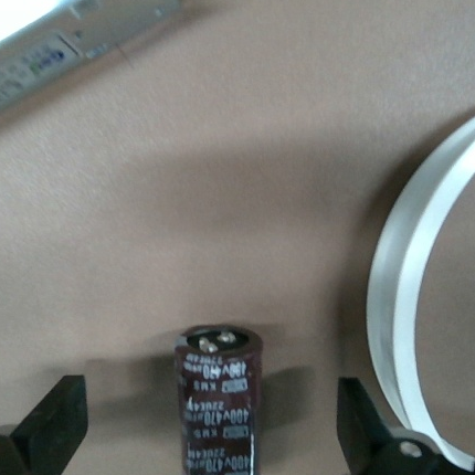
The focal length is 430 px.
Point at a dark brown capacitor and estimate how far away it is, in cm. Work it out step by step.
Location: (219, 411)
Endpoints: (179, 411), (257, 411)
Size in the image = 257 - 179 = 78 px
Actual size ≈ 2.4 cm
Depth = focal length · actual size / size in the image = 430 · 2.4 / 78 = 13.2 cm
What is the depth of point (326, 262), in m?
0.157
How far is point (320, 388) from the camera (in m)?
0.164
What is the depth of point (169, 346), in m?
0.158
